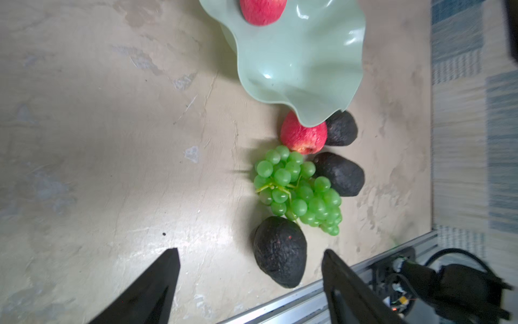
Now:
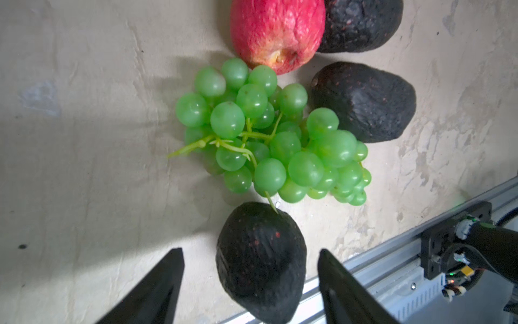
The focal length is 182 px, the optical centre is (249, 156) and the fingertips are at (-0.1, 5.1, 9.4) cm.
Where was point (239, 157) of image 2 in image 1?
[285, 196]
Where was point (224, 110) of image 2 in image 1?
[283, 172]
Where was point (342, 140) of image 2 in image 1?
[334, 194]
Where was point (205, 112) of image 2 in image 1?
[272, 171]
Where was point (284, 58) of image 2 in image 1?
[306, 150]
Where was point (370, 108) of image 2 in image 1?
[343, 178]
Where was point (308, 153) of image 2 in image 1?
[319, 198]
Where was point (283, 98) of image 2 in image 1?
[304, 169]
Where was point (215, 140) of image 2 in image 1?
[277, 186]
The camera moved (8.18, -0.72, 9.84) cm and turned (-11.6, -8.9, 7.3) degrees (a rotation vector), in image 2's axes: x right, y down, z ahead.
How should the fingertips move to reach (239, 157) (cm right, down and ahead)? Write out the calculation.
In image 1: (285, 196)
Lens distortion: small
Corrected for the turn = (285, 196) rotated by (11.6, 8.9, -7.3) degrees = (317, 153)
Parallax in x = 317 - 239 = 78 px
Pixels from centre = 317 - 249 = 68 px
Depth = (focal length * move right - pixels from centre * move ahead) / parallax = (182 * 8.18 - 68 * 9.84) / 78 = (1488.76 - 669.12) / 78 = 819.64 / 78 = 10.5 cm
Right of the camera = (x - centre x) * depth / focal length = (239 - 249) * 10.5 / 182 = -0.6 cm
Down from the camera = (y - centre y) * depth / focal length = (157 - 156) * 10.5 / 182 = 0.1 cm
Offset = (right, down, depth) - fingertips = (-0.6, 0.1, 10.5) - (-0.1, 5.1, 9.4) = (-0.5, -5.0, 1.1) cm
Is that point where the fingertips would close? no
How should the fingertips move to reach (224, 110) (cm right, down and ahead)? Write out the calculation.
In image 1: (283, 172)
Lens distortion: small
Corrected for the turn = (283, 172) rotated by (11.6, 8.9, -7.3) degrees = (313, 128)
Parallax in x = 313 - 224 = 89 px
Pixels from centre = 313 - 249 = 64 px
Depth = (focal length * move right - pixels from centre * move ahead) / parallax = (182 * 8.18 - 64 * 9.84) / 89 = (1488.76 - 629.76) / 89 = 859 / 89 = 9.7 cm
Right of the camera ≈ -1.4 cm
Down from the camera ≈ -2.3 cm
Offset = (right, down, depth) - fingertips = (-1.4, -2.3, 9.7) - (-0.1, 5.1, 9.4) = (-1.3, -7.4, 0.3) cm
Is that point where the fingertips would close? no
